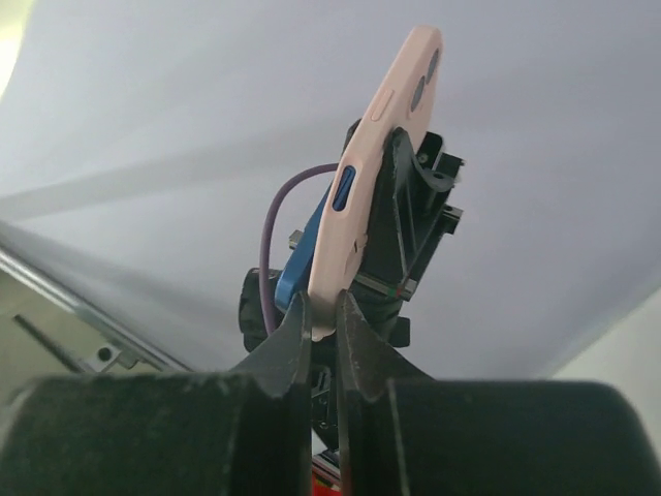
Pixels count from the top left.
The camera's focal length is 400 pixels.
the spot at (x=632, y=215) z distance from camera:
56.0 cm
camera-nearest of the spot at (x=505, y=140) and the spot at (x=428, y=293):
the spot at (x=505, y=140)
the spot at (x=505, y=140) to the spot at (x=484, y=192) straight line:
7.6 cm
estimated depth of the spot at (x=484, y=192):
57.8 cm
